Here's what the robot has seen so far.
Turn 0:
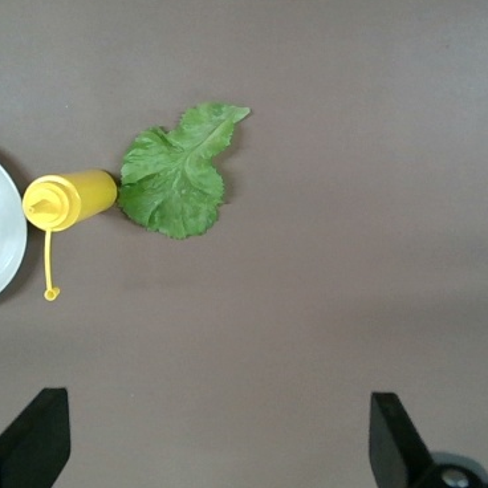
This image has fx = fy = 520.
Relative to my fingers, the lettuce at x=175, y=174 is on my left.
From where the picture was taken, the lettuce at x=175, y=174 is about 54.8 cm away.
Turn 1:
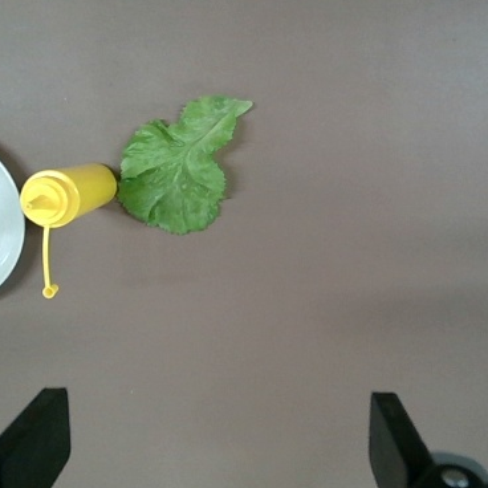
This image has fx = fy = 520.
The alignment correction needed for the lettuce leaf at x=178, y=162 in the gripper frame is 6.8 cm to the left and 7.3 cm up.
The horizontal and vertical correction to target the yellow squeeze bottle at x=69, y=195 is 13.9 cm to the left and 4.8 cm up.
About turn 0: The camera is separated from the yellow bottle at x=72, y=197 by 42.9 cm.
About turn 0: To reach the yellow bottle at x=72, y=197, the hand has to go left.
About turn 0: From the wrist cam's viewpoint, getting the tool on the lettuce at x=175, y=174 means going up.
